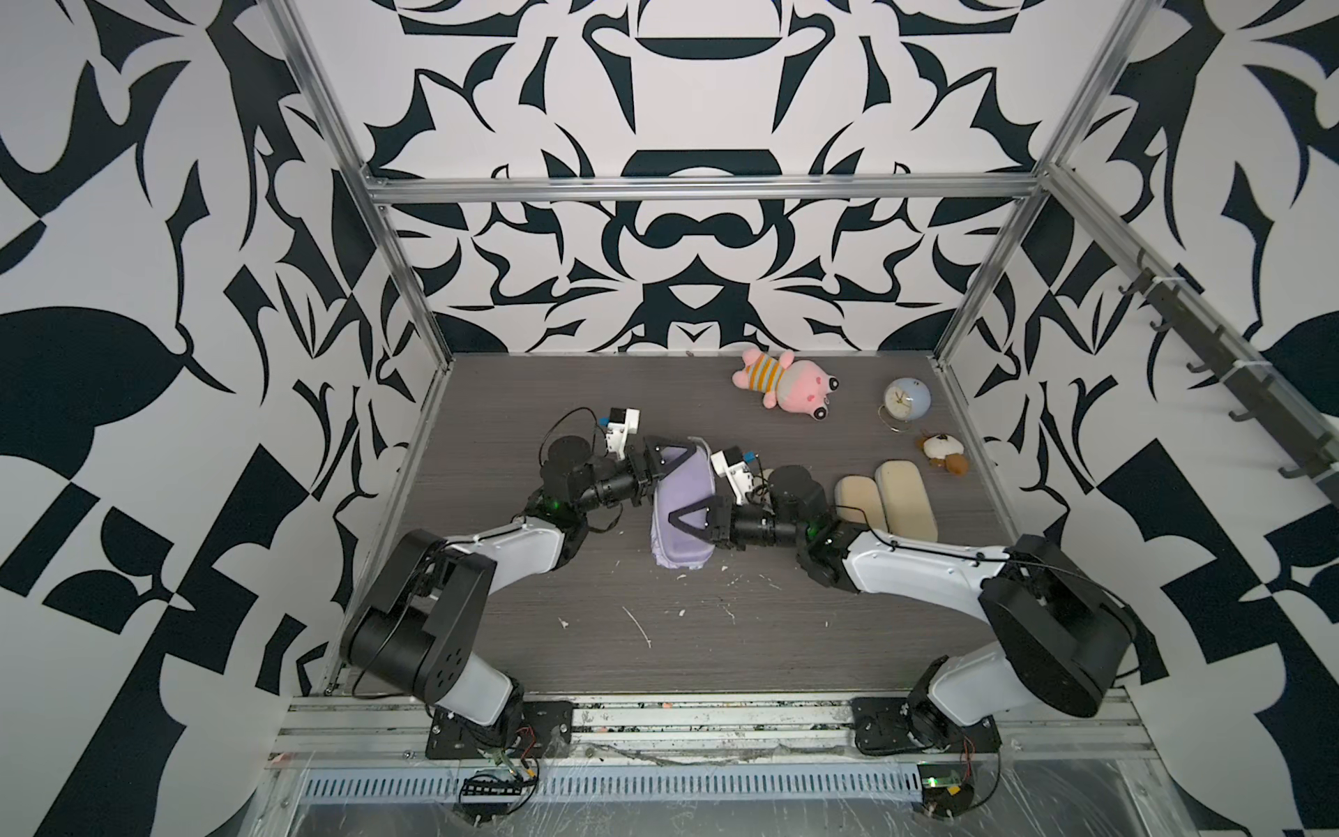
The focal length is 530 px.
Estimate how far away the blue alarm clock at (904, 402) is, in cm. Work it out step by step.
Endpoints: (885, 421), (924, 382)
Physical span ≈ 10.9 cm
Span in pixels = √((924 − 885)² + (421 − 382)²) = 55 px
Depth = focal length × physical span ÷ span in pixels = 530 × 10.9 ÷ 55 = 105.0 cm
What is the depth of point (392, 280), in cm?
107.2
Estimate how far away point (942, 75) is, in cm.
82.4
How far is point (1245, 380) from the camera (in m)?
0.601
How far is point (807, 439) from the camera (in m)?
1.092
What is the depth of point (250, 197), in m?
0.708
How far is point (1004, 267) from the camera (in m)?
1.059
